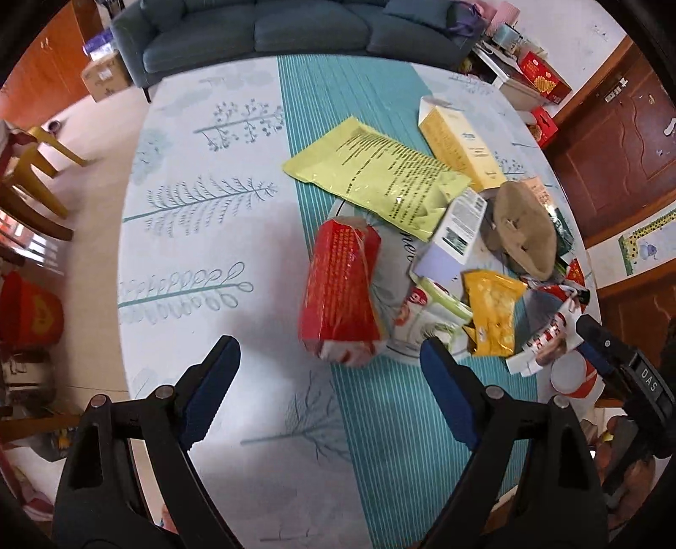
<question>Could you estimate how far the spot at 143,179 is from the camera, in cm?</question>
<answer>21.9</answer>
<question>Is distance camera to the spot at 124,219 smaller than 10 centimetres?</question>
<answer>No.</answer>
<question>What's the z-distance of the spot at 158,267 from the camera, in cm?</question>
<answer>20.1</answer>
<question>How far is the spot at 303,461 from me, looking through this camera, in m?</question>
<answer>0.181</answer>
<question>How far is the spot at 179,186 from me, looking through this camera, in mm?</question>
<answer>227</answer>
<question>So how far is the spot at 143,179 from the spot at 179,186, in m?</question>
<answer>0.052</answer>
